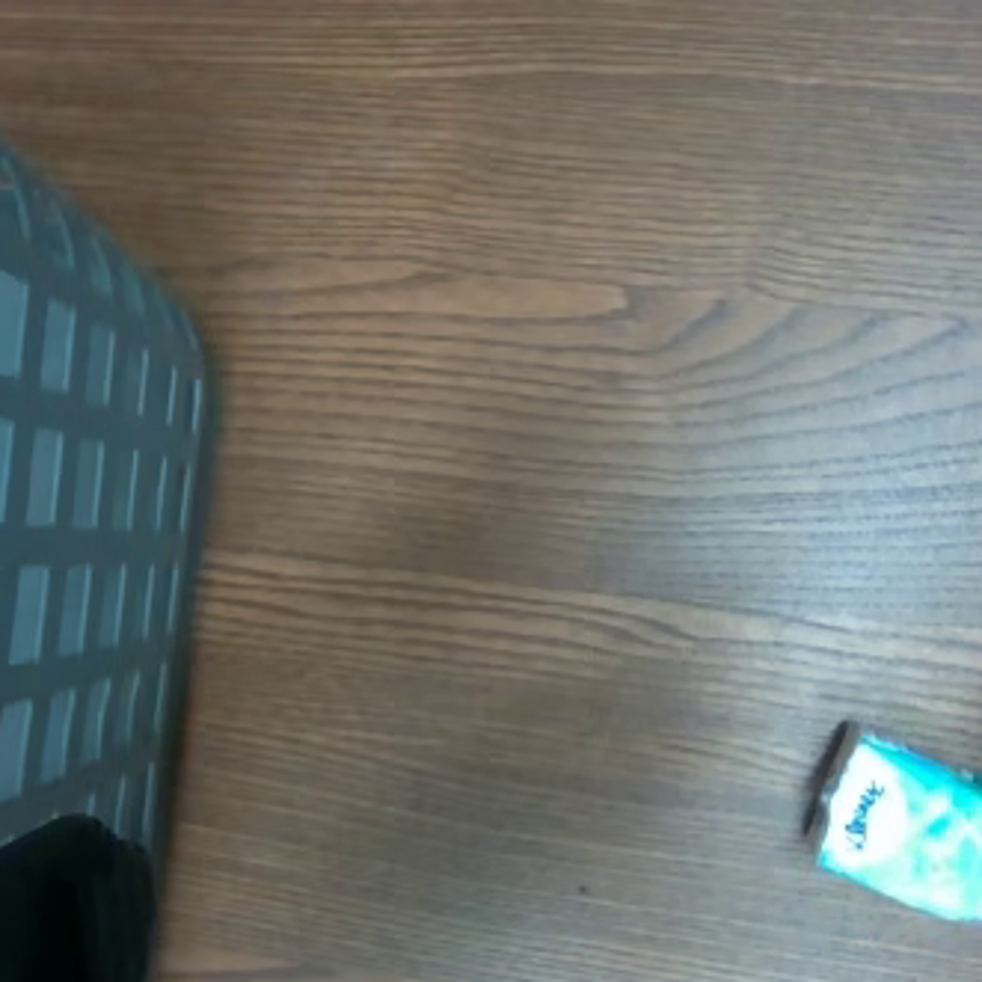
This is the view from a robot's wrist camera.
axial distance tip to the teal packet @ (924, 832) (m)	0.191
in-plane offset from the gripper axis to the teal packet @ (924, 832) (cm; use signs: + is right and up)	(12.0, -17.3)
